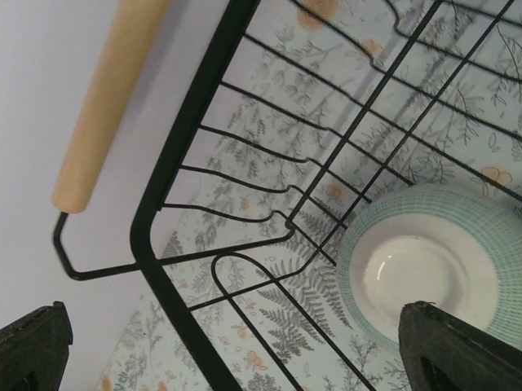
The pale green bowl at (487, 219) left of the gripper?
no
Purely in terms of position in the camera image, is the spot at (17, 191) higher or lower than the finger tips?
higher
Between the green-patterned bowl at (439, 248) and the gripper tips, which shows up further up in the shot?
the green-patterned bowl at (439, 248)
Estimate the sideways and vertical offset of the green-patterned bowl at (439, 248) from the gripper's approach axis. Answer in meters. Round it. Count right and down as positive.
(0.11, 0.03)
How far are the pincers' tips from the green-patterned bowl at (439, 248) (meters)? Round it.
0.14
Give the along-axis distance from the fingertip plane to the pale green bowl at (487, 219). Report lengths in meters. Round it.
0.08
